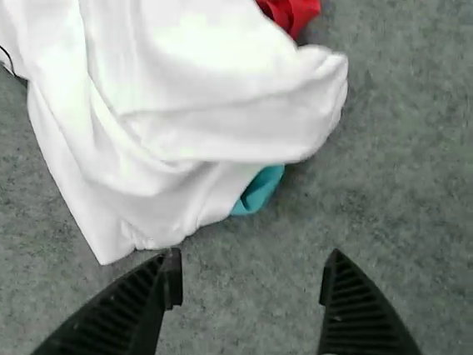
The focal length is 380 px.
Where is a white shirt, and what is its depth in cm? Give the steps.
Position in the image: (166, 109)
Edges: (37, 139), (264, 14)
Apparent span = √((264 - 37)² + (139 - 14)²) = 259 px
Actual span ≈ 15.9 cm
Depth = focal length · actual span / apparent span = 380 · 15.9 / 259 = 23.3 cm
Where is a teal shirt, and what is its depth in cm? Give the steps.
Position in the image: (261, 187)
Edges: (250, 184), (268, 198)
Apparent span = √((268 - 250)² + (198 - 184)²) = 23 px
Actual span ≈ 1.5 cm
Depth = focal length · actual span / apparent span = 380 · 1.5 / 23 = 24.8 cm
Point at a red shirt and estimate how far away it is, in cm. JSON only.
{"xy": [290, 12], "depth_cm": 21.6}
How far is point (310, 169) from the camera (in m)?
0.269
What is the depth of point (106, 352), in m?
0.086
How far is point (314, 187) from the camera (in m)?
0.270
